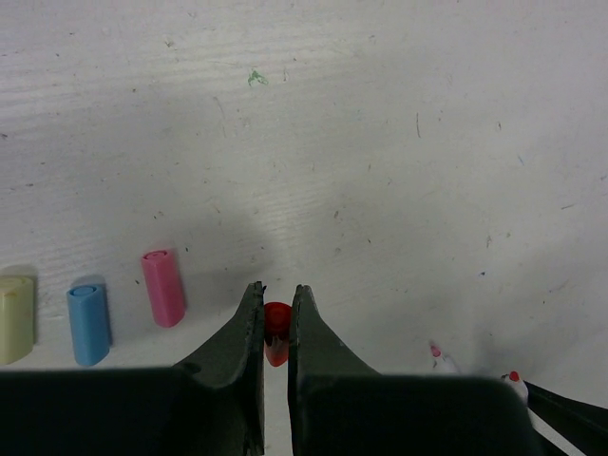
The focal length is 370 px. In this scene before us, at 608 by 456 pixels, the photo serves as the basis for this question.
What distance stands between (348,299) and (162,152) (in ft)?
0.37

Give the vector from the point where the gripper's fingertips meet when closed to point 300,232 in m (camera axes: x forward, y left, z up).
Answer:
(0.024, -0.004, 0.024)

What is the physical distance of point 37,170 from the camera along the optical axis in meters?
0.13

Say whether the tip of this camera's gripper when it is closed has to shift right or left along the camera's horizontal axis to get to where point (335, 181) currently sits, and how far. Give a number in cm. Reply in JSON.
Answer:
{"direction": "right", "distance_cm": 2.0}

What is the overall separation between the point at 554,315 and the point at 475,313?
0.08 meters

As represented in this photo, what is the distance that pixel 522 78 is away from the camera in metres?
0.19

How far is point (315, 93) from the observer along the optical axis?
0.16m

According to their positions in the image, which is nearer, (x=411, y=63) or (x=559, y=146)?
(x=411, y=63)

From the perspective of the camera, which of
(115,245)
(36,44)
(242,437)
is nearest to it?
(242,437)

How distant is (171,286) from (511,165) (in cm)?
18.8

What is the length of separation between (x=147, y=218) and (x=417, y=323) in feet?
0.51

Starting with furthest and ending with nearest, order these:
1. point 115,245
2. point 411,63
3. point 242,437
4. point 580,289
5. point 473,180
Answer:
1. point 580,289
2. point 473,180
3. point 411,63
4. point 115,245
5. point 242,437

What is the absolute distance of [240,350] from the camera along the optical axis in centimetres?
8.7

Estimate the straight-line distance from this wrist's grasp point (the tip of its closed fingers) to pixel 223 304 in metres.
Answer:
0.04

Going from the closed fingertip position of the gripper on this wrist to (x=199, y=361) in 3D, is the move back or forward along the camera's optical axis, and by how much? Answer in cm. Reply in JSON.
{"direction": "back", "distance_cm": 6.9}

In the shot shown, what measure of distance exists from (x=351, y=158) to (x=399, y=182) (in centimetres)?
3.0

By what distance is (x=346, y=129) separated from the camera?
0.544 ft

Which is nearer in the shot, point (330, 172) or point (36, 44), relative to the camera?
point (36, 44)

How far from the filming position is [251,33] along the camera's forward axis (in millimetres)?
141

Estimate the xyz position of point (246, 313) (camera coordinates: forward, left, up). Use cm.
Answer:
(11.2, 1.9, -2.5)

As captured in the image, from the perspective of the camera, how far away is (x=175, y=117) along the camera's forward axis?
0.461 feet

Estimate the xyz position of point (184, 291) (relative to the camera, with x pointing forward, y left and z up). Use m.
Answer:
(0.160, 0.054, -0.026)

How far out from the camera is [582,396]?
0.997 feet

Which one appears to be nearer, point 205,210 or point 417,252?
point 205,210

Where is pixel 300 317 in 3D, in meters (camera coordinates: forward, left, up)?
(0.108, 0.003, -0.025)

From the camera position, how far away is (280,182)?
0.16 metres

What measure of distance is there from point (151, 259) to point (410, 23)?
0.15 m
